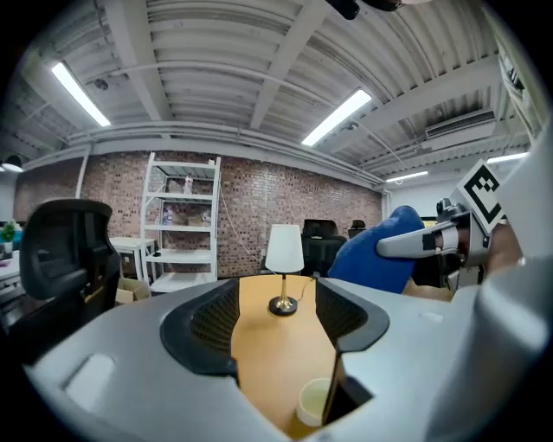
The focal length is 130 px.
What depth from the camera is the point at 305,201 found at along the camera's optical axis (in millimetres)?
2952

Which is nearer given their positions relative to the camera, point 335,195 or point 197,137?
point 197,137

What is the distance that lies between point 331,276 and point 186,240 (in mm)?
2430

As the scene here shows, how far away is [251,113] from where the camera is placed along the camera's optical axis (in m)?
1.848

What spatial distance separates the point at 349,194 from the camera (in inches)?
143.74

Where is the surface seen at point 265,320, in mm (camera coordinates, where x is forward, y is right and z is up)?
(444, -45, -391)

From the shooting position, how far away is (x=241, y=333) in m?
0.364

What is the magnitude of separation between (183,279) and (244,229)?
1326mm

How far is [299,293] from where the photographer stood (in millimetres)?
659

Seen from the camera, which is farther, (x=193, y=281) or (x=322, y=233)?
(x=193, y=281)

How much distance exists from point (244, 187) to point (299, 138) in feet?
5.329

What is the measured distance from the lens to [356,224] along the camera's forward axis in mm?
2607

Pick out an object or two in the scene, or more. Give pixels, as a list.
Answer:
- mug (312, 402)

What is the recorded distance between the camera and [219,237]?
2214 millimetres

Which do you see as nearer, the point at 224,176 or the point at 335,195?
the point at 224,176

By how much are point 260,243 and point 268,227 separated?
1.180ft

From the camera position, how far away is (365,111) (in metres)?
1.469

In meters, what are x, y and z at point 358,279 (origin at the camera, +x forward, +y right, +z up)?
(0.153, 0.112, -0.081)
